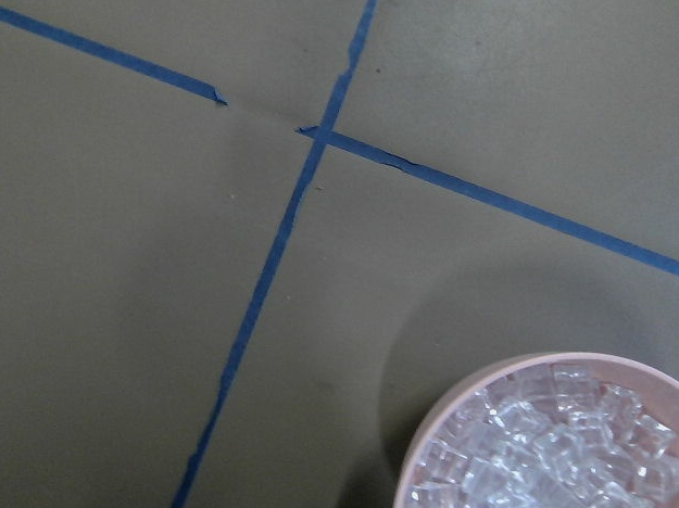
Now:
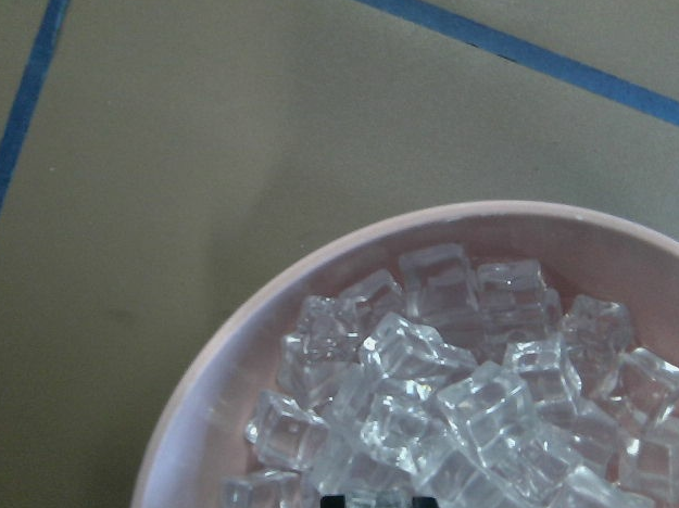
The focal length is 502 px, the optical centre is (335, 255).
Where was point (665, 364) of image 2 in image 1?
[659, 425]
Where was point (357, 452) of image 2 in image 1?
[489, 470]
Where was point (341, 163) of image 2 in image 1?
[463, 295]
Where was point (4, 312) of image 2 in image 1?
[256, 382]
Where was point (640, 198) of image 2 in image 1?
[646, 317]
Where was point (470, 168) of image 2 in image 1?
[541, 298]
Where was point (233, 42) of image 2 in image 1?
[399, 223]
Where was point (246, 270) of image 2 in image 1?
[403, 359]
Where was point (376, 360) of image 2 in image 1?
[498, 421]
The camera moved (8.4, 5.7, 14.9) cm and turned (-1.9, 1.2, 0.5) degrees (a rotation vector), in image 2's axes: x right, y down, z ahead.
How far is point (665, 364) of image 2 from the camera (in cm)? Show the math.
In image 1: (659, 425)
Lens distortion: small
Corrected for the turn = (659, 425) rotated by (1.9, -1.2, -0.5) degrees = (642, 402)
Shift in y = 402 − 364 = 38 px
Pixels from centre = 402 − 255 = 147 px
Depth = (focal length × move down − pixels from centre × move ahead) / shift = (502 × 5.7 − 147 × 14.9) / 38 = (2861.4 − 2190.3) / 38 = 671.1 / 38 = 17.7 cm
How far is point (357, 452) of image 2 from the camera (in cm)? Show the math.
In image 1: (489, 470)
Lens distortion: small
Corrected for the turn = (489, 470) rotated by (1.9, -1.2, -0.5) degrees = (477, 448)
Shift in x = 477 − 357 = 120 px
Pixels from centre = 477 − 335 = 142 px
Depth = (focal length × move right − pixels from centre × move ahead) / shift = (502 × 8.4 − 142 × 14.9) / 120 = (4216.8 − 2115.8) / 120 = 2101 / 120 = 17.5 cm
